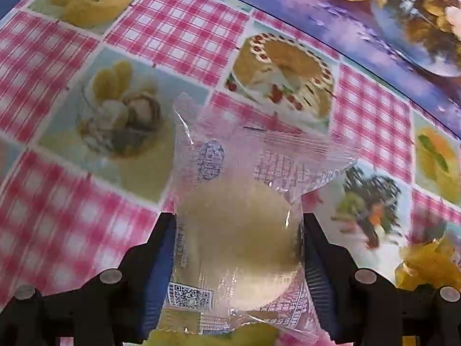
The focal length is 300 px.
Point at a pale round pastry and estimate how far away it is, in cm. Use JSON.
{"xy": [239, 226], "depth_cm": 10.1}
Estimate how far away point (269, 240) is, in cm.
10.2
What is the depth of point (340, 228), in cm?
25.1
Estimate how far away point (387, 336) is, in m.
0.05
